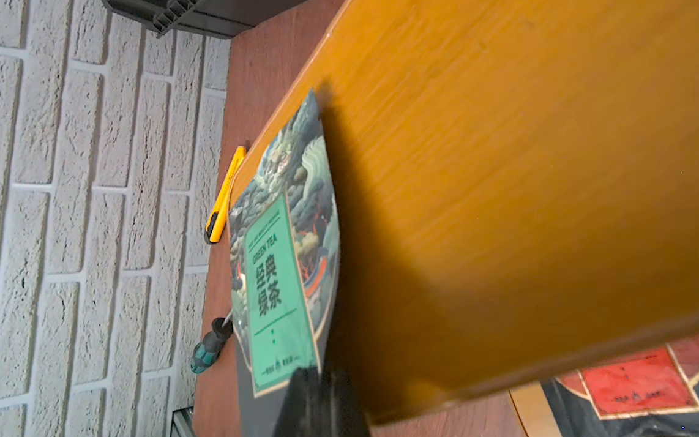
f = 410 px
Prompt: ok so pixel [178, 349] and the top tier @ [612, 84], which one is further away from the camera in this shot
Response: pixel [178, 349]

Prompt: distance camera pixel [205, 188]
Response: 66.6 cm

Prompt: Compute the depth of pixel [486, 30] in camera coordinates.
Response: 7.9 cm

